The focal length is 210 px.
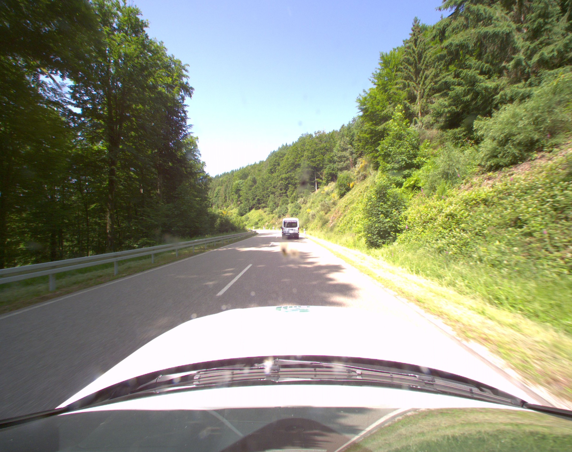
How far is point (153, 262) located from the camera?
31.5 feet

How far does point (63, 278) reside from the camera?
733cm

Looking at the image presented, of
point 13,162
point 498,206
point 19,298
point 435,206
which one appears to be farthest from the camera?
point 13,162

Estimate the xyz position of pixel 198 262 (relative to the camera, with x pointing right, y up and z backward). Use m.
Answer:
(-4.04, -1.65, -9.46)

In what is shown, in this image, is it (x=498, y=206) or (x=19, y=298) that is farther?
(x=498, y=206)

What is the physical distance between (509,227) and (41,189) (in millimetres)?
21636

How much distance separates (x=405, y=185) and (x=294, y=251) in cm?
1028

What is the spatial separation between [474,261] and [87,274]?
12607 mm

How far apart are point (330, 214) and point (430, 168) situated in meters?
22.0

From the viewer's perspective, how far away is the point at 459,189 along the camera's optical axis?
38.8ft

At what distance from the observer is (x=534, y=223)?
592 centimetres

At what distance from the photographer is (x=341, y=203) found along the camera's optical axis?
35090mm

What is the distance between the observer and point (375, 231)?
473 inches

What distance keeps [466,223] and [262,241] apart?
17460mm

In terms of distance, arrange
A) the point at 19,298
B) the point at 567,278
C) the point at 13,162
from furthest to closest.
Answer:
the point at 13,162 > the point at 19,298 > the point at 567,278

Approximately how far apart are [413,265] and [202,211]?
24885mm

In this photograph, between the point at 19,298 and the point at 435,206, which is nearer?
the point at 19,298

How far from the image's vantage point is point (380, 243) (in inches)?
467

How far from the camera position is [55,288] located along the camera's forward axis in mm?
5782

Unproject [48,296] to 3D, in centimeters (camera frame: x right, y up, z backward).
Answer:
(-564, -167, -500)

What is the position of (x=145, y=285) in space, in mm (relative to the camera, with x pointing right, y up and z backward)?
(-3960, -1631, -5876)

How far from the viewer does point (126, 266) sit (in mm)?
9155

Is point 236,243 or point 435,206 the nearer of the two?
point 435,206
